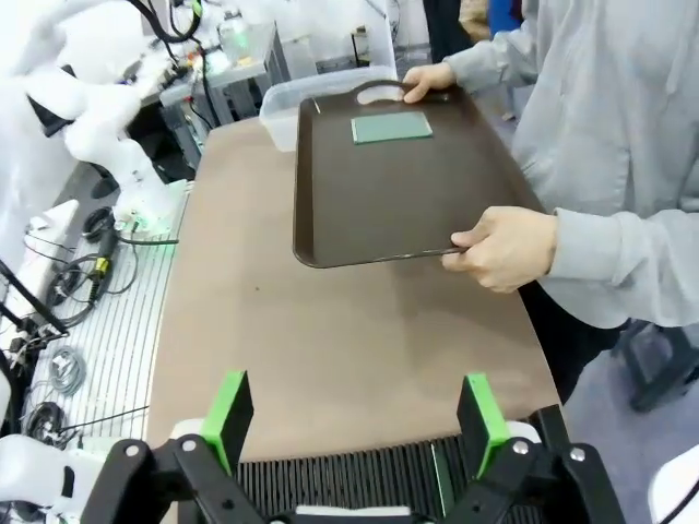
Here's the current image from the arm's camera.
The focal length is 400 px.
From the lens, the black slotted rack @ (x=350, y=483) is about 419 millimetres away.
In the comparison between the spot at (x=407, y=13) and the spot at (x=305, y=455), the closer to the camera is the spot at (x=305, y=455).
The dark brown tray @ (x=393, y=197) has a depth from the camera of 477 millimetres.
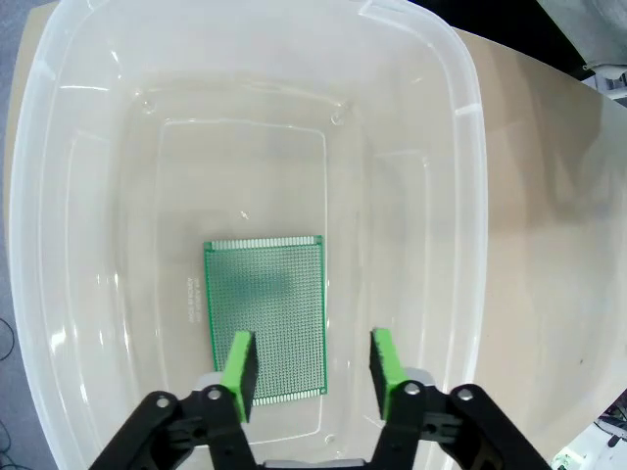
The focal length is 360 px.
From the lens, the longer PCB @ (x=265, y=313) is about 234 millimetres away.
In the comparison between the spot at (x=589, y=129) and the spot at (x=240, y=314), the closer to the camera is the spot at (x=240, y=314).
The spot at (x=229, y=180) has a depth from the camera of 221 millimetres.
